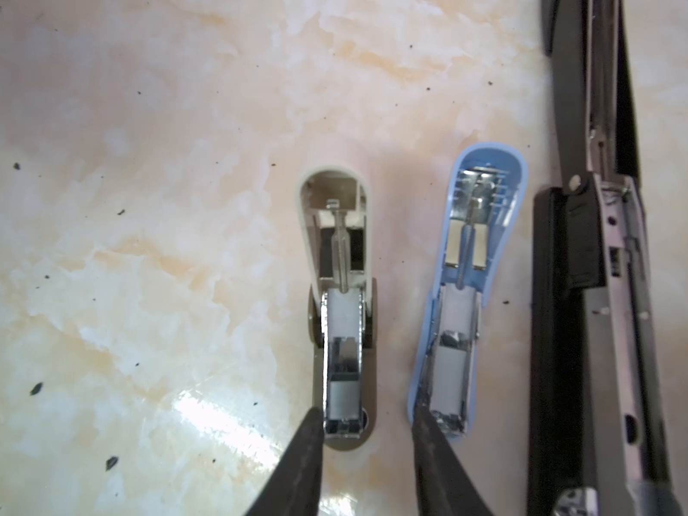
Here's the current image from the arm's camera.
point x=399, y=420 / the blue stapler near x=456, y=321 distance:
4.8 centimetres
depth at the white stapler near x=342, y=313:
11.5 centimetres
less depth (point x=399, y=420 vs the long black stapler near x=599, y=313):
the long black stapler near x=599, y=313
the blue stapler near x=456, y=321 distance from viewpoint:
11.6 centimetres
